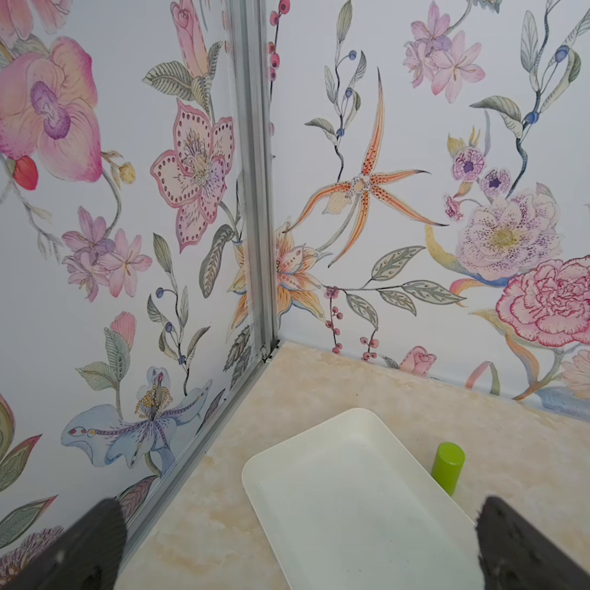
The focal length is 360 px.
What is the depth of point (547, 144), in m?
0.415
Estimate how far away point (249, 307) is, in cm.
63.9
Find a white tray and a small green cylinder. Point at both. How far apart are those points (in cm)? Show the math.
White tray: at (369, 533), depth ≈ 39.3 cm
Small green cylinder: at (448, 462), depth ≈ 39.9 cm
Gap across the image ≈ 11.3 cm
Depth gap = 39.9 - 39.3 = 0.6 cm
Straight-line distance = √(gap across the image² + depth gap²) = √(11.3² + 0.6²) = 11.3 cm
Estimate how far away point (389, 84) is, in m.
0.446
